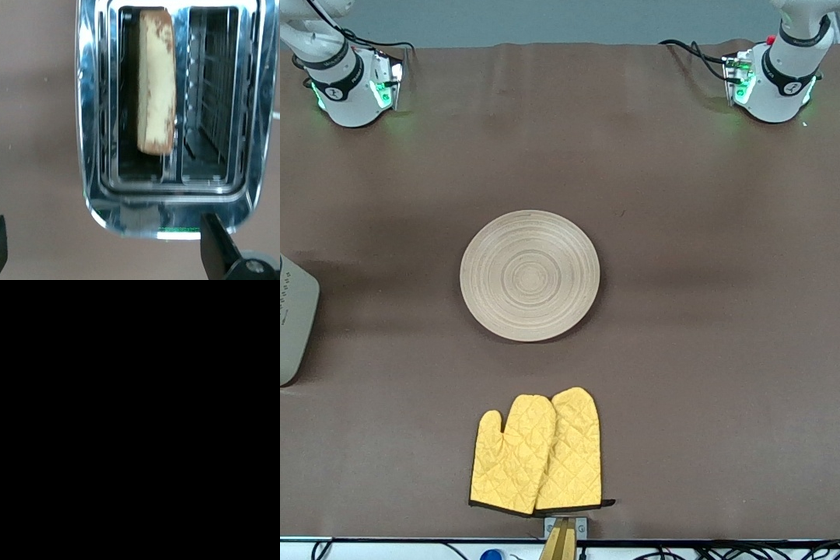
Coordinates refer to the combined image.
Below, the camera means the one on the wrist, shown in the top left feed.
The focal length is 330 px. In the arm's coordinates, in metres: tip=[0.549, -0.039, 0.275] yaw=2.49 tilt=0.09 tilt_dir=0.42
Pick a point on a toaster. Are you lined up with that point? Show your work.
Toaster: pixel (98, 107)
Spot straight below the gripper: (116, 148)
Gap right in the image ≈ -0.013 m
Gap up in the image ≈ 0.034 m
Image right, in the arm's axes = (cos(yaw), sin(yaw)) = (cos(2.49), sin(2.49)) = (-0.795, 0.606)
Image up, in the arm's axes = (-sin(yaw), cos(yaw)) = (-0.606, -0.795)
Move = gap right * image right + gap up * image up = -0.013 * (-0.795, 0.606) + 0.034 * (-0.606, -0.795) = (-0.010, -0.035) m
New position = tip + move = (0.549, -0.039) + (-0.010, -0.035) = (0.539, -0.074) m
Distance to move = sqrt((-0.010)^2 + (-0.035)^2) = 0.036 m
Lined up (within 0.02 m)? 0.036 >= 0.02, so no
